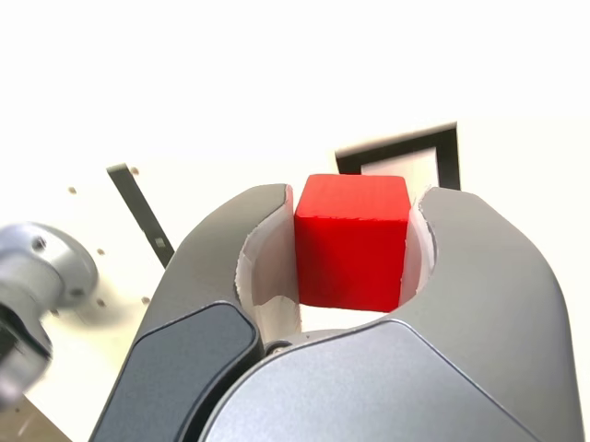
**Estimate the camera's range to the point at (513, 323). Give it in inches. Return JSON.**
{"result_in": 2.4}

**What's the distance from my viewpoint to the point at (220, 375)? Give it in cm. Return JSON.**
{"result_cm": 6.1}

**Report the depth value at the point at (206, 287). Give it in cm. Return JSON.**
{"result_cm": 7.8}

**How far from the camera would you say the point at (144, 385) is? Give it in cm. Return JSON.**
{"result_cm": 6.1}

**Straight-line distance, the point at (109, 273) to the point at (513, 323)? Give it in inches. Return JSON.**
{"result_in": 14.9}

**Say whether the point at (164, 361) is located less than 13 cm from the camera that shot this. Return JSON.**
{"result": true}

